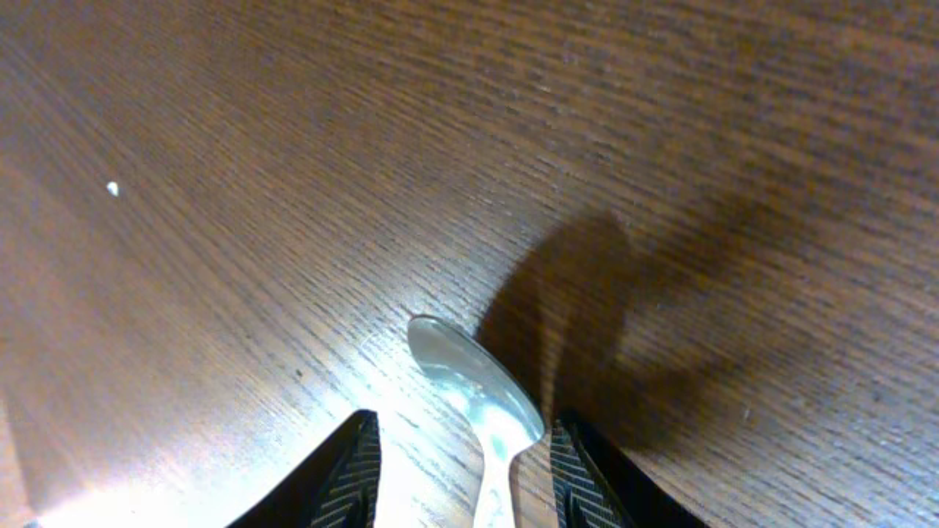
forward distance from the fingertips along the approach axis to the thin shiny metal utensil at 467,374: 0.5 in
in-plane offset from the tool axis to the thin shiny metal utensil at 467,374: right by 0.0 in / up by 0.2 in
